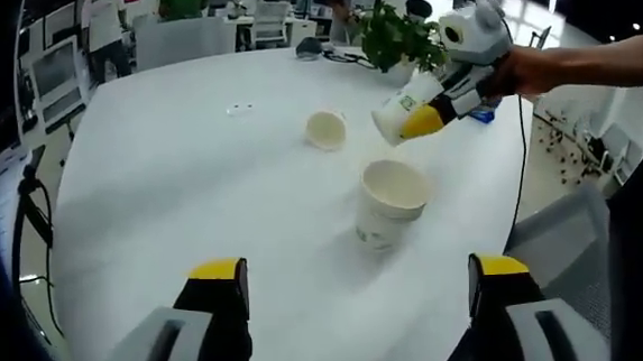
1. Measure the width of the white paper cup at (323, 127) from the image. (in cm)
approximately 7.4 cm
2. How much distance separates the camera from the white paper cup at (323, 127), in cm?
approximately 42.6 cm
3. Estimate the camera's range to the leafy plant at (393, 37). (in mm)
approximately 717 mm
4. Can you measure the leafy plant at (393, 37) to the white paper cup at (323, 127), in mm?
approximately 474 mm
